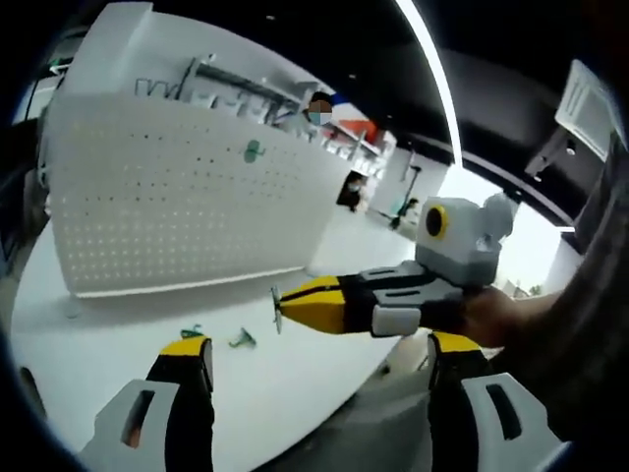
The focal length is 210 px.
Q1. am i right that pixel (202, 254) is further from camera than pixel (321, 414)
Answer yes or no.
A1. Yes.

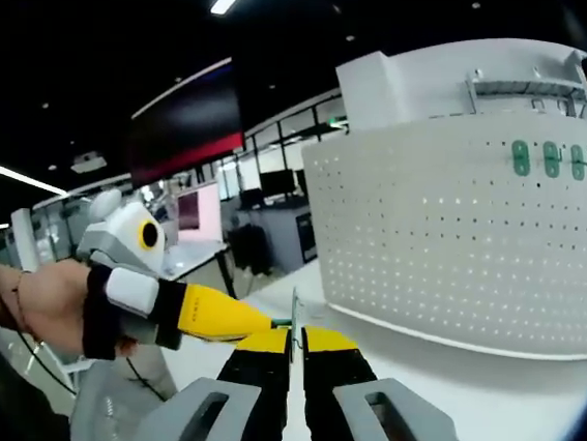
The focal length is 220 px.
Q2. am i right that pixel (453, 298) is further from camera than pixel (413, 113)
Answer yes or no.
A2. No.

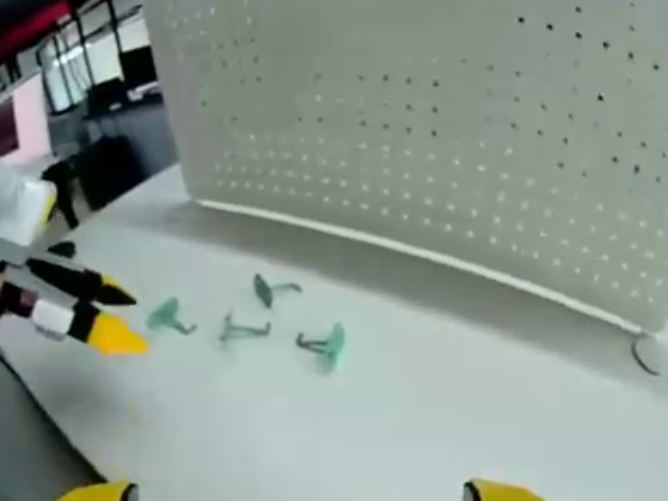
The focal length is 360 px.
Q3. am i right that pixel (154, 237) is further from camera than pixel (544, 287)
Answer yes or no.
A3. Yes.

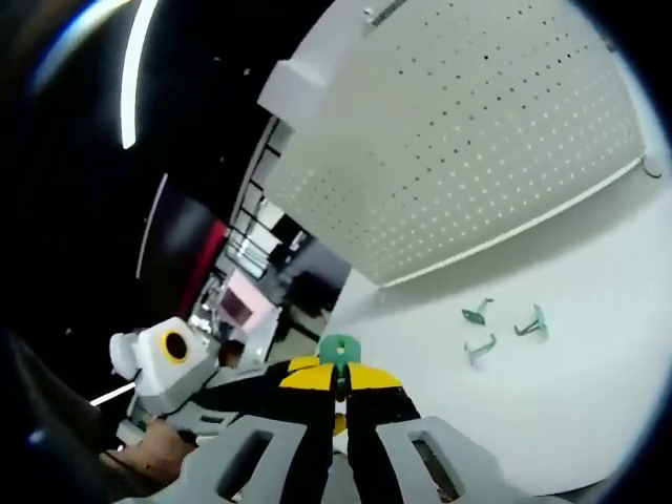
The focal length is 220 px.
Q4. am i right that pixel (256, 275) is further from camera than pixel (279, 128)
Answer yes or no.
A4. Yes.

